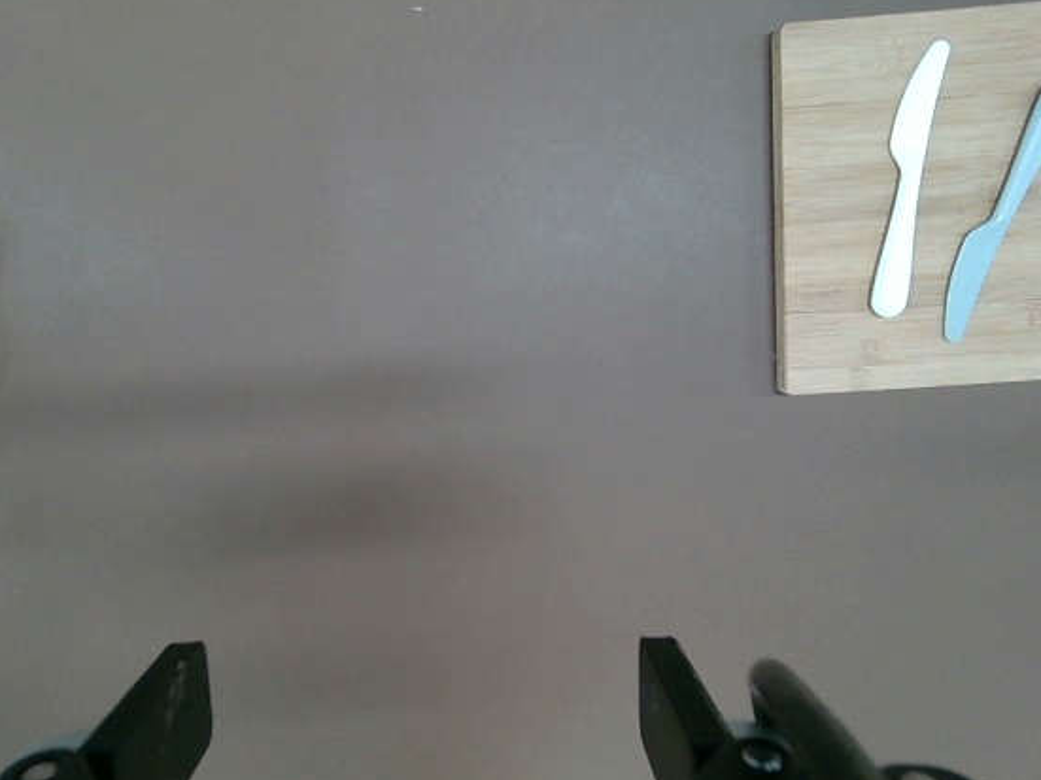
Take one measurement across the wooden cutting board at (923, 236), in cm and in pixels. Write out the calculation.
True size ≈ 23.6 cm
Endpoints: (921, 13), (925, 385)
Size in pixels = √((925 − 921)² + (385 − 13)²) = 372 px
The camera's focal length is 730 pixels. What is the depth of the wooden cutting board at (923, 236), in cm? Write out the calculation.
Distance from the camera = focal length × true size ÷ size in pixels = 730 × 23.6 ÷ 372 = 46.3 cm
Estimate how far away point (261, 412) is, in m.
0.512
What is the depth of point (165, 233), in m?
0.496
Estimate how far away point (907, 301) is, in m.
0.477
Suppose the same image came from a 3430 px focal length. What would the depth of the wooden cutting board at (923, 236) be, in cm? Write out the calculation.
Distance from the camera = focal length × true size ÷ size in pixels = 3430 × 23.6 ÷ 372 = 217.6 cm
